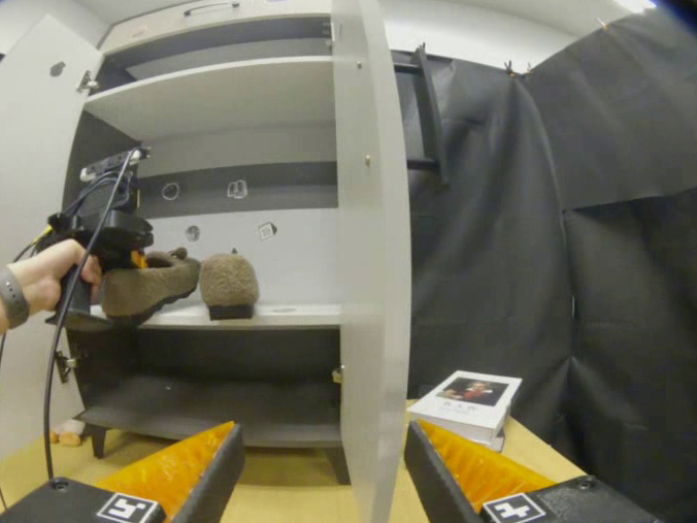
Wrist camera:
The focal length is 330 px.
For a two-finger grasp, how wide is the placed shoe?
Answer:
6.8 cm
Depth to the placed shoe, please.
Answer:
35.8 cm
